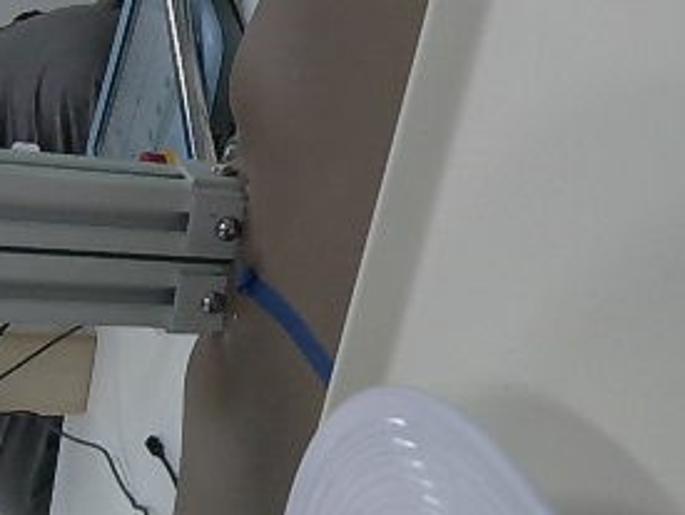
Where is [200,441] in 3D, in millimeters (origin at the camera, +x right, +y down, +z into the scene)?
(-61, 79, 492)

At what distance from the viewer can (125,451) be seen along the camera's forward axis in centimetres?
102.1

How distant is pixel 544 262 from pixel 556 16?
59mm

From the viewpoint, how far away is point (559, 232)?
26.7 cm

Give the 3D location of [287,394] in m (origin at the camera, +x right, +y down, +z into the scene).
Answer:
(-0.019, 0.048, 0.408)

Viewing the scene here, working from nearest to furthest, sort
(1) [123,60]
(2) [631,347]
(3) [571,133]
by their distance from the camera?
1. (2) [631,347]
2. (3) [571,133]
3. (1) [123,60]

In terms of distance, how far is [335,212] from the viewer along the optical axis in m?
0.382

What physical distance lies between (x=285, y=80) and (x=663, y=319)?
8.86 inches

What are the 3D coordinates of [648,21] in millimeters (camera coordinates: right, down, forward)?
(65, -50, 242)

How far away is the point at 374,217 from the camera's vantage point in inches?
12.94

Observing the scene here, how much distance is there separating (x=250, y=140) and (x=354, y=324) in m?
0.135

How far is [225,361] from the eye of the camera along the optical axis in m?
0.465

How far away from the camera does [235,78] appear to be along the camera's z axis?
46.8cm

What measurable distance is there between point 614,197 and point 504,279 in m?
0.045

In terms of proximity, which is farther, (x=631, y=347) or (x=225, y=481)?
(x=225, y=481)

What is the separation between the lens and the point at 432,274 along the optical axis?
319mm

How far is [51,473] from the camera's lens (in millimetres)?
1372

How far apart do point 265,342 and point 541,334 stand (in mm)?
175

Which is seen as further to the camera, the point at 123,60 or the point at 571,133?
the point at 123,60

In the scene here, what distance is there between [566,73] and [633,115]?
2.8 centimetres

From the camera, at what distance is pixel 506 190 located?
0.944 ft

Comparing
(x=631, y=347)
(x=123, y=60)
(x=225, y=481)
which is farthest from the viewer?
(x=123, y=60)

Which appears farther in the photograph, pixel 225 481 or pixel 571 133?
pixel 225 481
